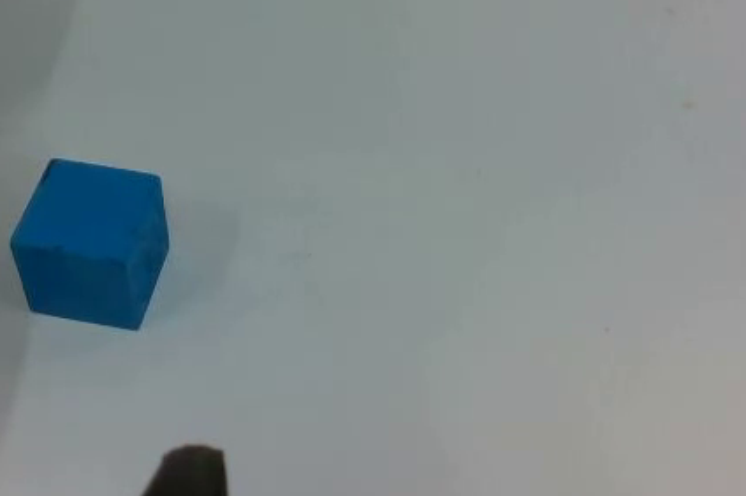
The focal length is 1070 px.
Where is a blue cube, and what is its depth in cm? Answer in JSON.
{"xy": [90, 241], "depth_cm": 43.5}
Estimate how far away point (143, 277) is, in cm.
45.9
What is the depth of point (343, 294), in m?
0.48
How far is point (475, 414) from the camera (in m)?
0.44
